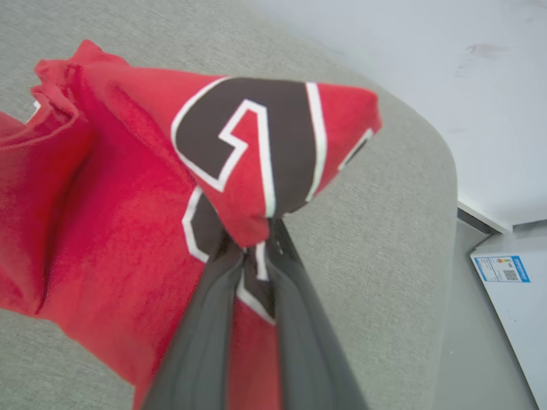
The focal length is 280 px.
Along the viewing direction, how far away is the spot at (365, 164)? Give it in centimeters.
Approximately 28.1 cm.
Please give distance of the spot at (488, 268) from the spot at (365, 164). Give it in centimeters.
Close to 79.7 cm.
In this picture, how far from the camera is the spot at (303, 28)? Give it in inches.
I'd say 18.6 in.
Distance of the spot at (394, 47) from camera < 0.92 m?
Yes
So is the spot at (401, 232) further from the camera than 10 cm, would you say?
Yes
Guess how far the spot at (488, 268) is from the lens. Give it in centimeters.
Looks like 83.5 cm.
